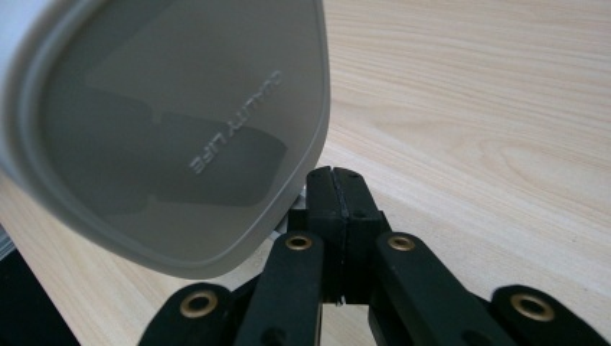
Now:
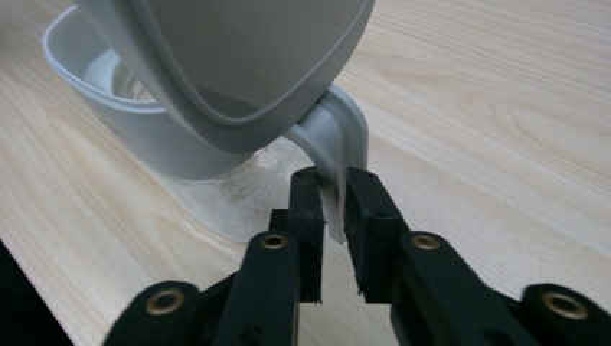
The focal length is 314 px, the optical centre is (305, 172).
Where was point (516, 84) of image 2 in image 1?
[505, 122]
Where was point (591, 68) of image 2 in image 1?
[579, 97]
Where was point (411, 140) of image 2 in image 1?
[406, 190]
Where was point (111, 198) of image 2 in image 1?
[146, 269]
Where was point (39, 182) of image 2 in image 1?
[87, 259]
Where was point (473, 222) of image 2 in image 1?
[469, 269]
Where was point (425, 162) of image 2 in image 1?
[421, 211]
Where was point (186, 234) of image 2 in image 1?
hidden
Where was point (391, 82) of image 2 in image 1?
[384, 134]
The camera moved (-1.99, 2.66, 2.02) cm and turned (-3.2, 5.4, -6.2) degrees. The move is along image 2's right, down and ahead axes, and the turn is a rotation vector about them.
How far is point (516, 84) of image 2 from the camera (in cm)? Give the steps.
Match in image 1: (505, 122)
Lens distortion: small
Corrected for the turn = (505, 122) rotated by (3.2, -5.4, 6.2) degrees = (472, 127)
Disparity in x = 472 − 516 = -44 px
Pixels from centre = 472 − 305 = 167 px
Depth = (focal length × move right − pixels from centre × move ahead) / disparity = (314 × (-1.99) − 167 × 2.02) / (-44) = (-624.86 − 337.34) / (-44) = -962.2 / (-44) = 21.9 cm
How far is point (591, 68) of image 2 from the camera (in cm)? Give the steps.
Match in image 1: (579, 97)
Lens distortion: small
Corrected for the turn = (579, 97) rotated by (3.2, -5.4, 6.2) degrees = (540, 111)
Disparity in x = 540 − 591 = -51 px
Pixels from centre = 540 − 305 = 235 px
Depth = (focal length × move right − pixels from centre × move ahead) / disparity = (314 × (-1.99) − 235 × 2.02) / (-51) = (-624.86 − 474.7) / (-51) = -1099.56 / (-51) = 21.6 cm
